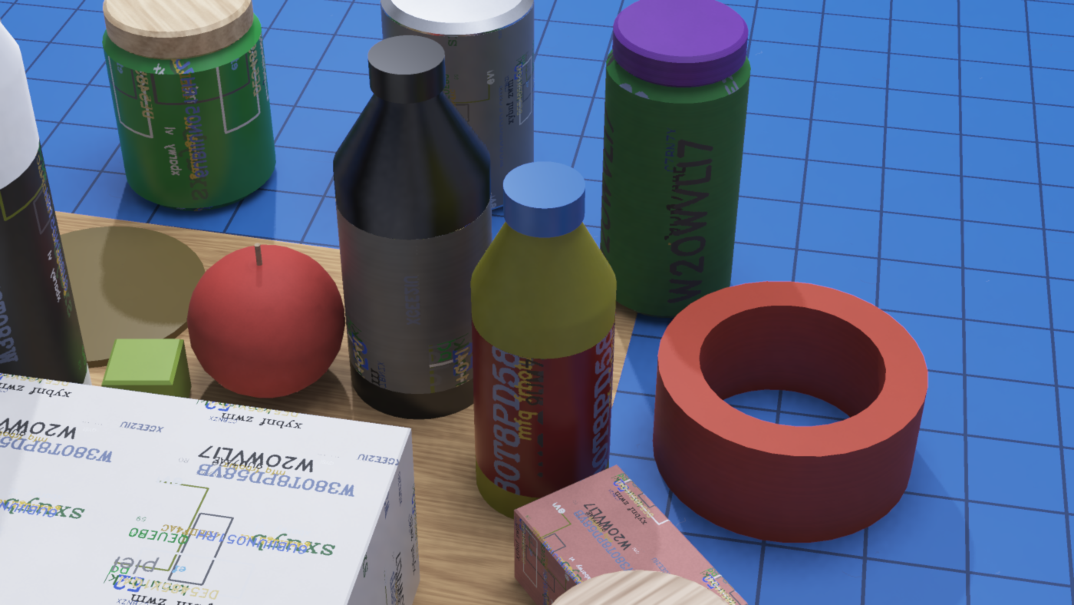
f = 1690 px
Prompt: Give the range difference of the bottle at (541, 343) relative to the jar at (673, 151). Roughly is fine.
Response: -10 centimeters

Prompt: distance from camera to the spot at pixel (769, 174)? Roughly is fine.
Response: 88 centimeters

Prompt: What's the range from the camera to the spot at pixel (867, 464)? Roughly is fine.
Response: 66 centimeters

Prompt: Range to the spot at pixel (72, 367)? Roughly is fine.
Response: 68 centimeters

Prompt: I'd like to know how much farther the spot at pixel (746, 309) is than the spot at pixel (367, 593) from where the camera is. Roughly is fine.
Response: 15 centimeters

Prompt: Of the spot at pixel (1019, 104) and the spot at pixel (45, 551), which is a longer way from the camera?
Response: the spot at pixel (1019, 104)

